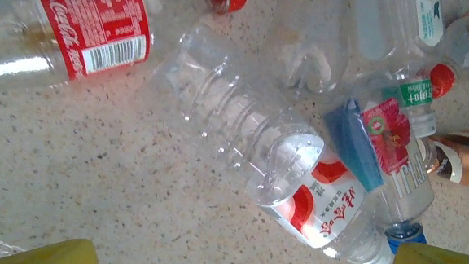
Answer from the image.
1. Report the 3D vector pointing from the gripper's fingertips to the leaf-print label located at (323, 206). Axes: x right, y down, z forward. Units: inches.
2.0, 0.3, 4.2
